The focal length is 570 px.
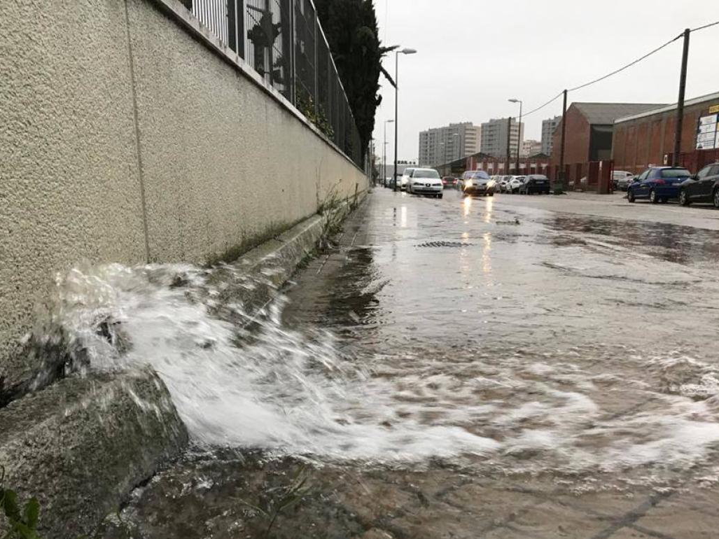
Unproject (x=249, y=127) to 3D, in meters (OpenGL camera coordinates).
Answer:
(-0.90, 1.17, -4.78)

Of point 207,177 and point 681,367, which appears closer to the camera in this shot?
point 681,367

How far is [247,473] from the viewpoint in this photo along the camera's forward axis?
1.84 m

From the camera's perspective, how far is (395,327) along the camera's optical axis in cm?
363

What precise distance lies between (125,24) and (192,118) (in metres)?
0.90

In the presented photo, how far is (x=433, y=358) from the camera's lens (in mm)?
2983

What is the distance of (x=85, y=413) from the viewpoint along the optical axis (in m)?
1.60

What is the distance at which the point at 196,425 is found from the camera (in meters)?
2.14

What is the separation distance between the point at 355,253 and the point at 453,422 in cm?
525

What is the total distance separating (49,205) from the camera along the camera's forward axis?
1942 mm

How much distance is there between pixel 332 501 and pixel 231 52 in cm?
346

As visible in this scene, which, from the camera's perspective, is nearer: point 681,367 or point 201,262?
point 681,367

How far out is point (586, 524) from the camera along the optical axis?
158cm

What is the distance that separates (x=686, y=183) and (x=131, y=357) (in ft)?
75.3

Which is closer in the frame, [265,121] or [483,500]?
[483,500]

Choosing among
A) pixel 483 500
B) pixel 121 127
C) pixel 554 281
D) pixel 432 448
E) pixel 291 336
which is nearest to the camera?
pixel 483 500

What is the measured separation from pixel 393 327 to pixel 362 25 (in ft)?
75.6

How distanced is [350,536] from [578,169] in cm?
5599

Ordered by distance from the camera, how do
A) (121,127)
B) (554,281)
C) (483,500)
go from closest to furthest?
(483,500) → (121,127) → (554,281)

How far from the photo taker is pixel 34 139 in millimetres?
1849

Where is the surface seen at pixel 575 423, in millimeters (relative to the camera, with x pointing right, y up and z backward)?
(849, -603, -2211)

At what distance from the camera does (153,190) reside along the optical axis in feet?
9.43

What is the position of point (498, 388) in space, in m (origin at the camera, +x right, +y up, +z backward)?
(0.63, -0.54, -2.56)
